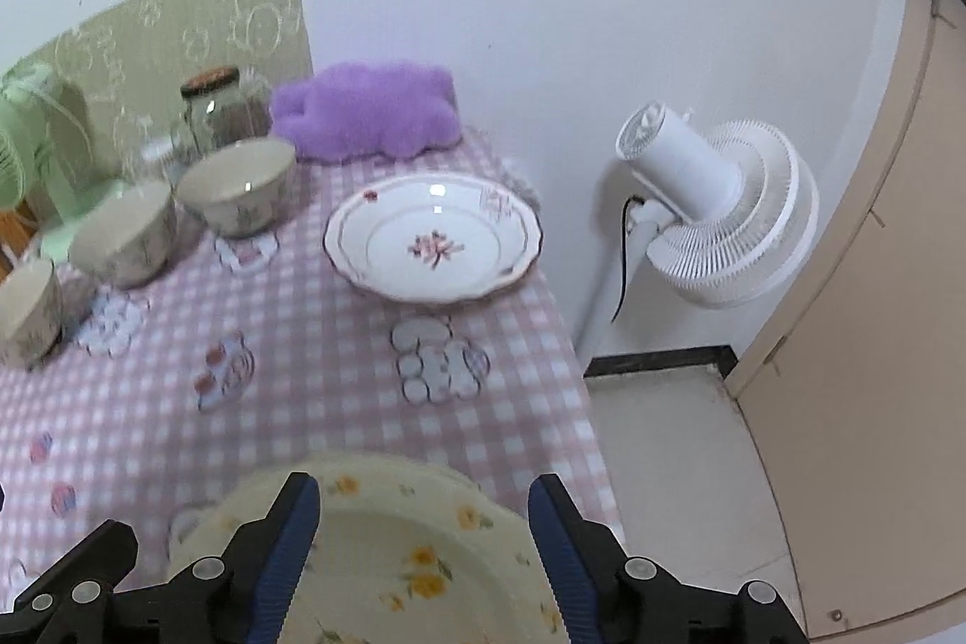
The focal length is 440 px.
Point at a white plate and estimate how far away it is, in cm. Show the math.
Pixel: (419, 238)
Edges: (324, 238), (541, 238)
Size in the image = 541 − 324 = 217 px
True size ≈ 17.4 cm
Distance from the camera = focal length × true size / size in the image = 440 × 17.4 / 217 = 35.3 cm
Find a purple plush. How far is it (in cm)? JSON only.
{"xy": [353, 111], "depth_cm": 42.2}
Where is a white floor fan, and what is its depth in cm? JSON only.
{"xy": [727, 216], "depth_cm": 41.5}
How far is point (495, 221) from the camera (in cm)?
36.9
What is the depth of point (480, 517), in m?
0.20
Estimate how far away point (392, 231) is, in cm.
37.7
